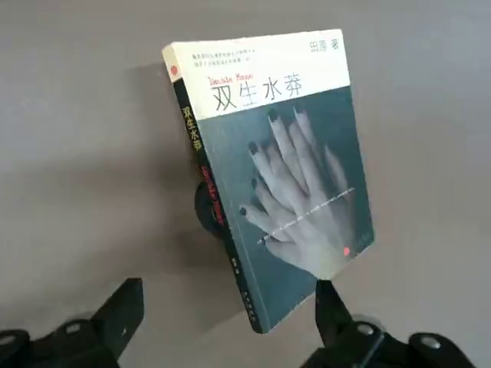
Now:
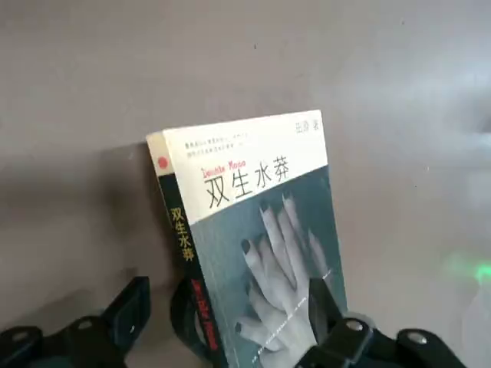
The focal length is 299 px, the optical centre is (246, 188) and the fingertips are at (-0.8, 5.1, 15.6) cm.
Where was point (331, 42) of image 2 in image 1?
out of view
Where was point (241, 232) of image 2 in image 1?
[248, 135]
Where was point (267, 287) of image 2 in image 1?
[275, 187]
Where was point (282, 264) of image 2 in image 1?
[293, 171]
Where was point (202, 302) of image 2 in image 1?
[209, 185]
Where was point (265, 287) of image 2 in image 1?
[273, 186]
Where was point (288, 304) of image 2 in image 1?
[298, 207]
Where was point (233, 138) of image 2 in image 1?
[240, 53]
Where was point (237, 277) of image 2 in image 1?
[243, 172]
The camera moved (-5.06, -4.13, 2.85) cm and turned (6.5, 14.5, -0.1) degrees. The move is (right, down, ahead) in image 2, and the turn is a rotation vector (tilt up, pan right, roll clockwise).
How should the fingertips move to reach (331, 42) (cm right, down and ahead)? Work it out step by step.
Match in image 1: out of view, so can't triangulate
Depth ≈ 29.4 cm
Right of the camera ≈ 8.4 cm
Down from the camera ≈ -14.5 cm
Offset = (right, down, depth) − fingertips = (8.4, -14.5, 29.4) − (-0.8, 5.1, 15.6) = (9.2, -19.6, 13.8) cm
Would closing now pinch that exact spot? no
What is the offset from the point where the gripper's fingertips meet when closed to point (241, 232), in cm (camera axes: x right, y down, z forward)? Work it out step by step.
Match in image 1: (248, 135)
Lens distortion: small
Without the rotation = (248, 135) rotated by (-6.5, -14.5, 0.1) degrees = (171, 168)
Disparity in x = 171 − 241 = -70 px
Pixels from centre = 171 − 246 = -75 px
Depth = (focal length × move right − pixels from centre × move ahead) ÷ disparity = (299 × (-5.06) − (-75) × 2.85) ÷ (-70) = (-1512.94 − (-213.75)) ÷ (-70) = -1299.19 ÷ (-70) = 18.6 cm
Right of the camera = (x − centre x) × depth ÷ focal length = (241 − 246) × 18.6 ÷ 299 = -0.3 cm
Down from the camera = (y − centre y) × depth ÷ focal length = (232 − 188) × 18.6 ÷ 299 = 2.7 cm
Offset = (right, down, depth) − fingertips = (-0.3, 2.7, 18.6) − (-0.8, 5.1, 15.6) = (0.5, -2.4, 3.0) cm
Would closing now pinch that exact spot? no
